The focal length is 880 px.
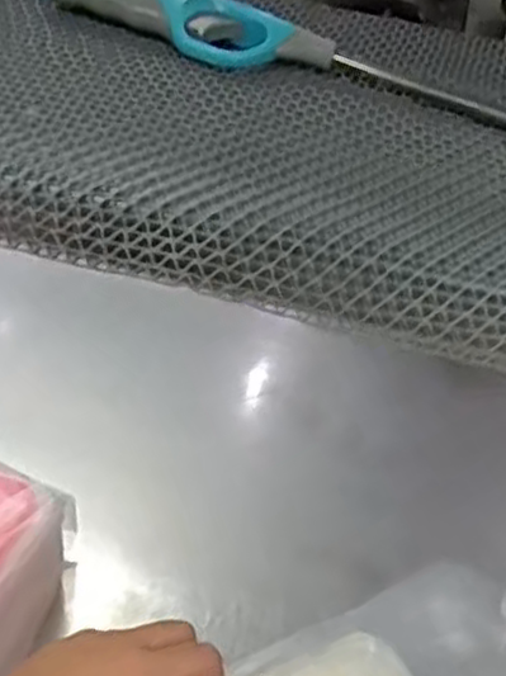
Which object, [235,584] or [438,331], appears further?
[235,584]

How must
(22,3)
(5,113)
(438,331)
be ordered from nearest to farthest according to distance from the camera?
(438,331) < (5,113) < (22,3)

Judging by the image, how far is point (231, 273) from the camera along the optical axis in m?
0.33

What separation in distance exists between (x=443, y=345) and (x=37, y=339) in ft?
2.05

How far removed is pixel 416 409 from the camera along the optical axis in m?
0.88

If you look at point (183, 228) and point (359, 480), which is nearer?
point (183, 228)

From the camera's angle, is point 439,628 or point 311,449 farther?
point 311,449

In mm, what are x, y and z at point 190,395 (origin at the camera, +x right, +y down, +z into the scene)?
(-59, 54, 848)

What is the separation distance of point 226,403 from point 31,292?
240mm

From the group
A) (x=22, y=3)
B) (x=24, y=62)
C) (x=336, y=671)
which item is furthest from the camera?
(x=336, y=671)

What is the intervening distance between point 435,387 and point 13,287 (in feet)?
1.47

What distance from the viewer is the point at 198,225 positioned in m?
0.34

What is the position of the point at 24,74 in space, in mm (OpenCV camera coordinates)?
(-108, -125, 410)

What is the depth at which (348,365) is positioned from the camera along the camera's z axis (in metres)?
0.90

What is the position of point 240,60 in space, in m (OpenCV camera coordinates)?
(-0.006, -0.140, 0.433)

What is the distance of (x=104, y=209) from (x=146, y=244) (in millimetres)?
23

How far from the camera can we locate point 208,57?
43.2 cm

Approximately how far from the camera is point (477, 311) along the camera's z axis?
1.051 ft

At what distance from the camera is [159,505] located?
773 millimetres

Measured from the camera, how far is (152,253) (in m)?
0.33

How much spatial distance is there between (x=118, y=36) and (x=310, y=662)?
0.39 metres

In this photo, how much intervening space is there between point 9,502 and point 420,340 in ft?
1.35

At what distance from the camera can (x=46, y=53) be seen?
0.43m
